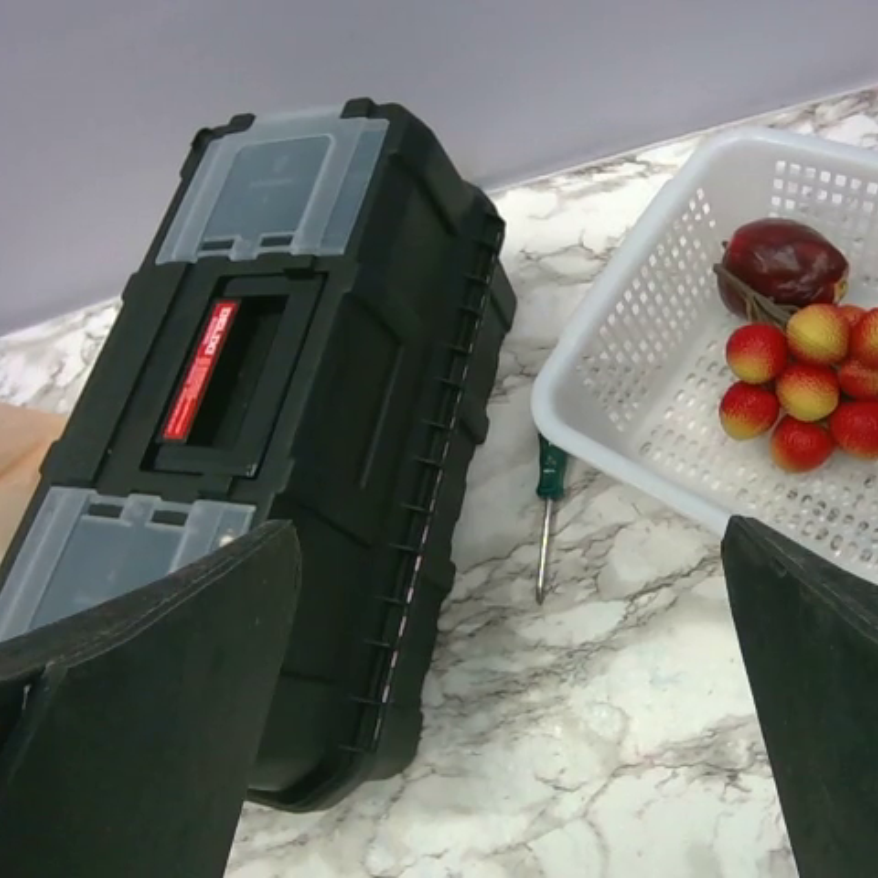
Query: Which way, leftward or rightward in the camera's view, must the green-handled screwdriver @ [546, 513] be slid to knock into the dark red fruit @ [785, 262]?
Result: Rightward.
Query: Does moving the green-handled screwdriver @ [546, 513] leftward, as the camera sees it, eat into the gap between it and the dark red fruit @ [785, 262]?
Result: No.
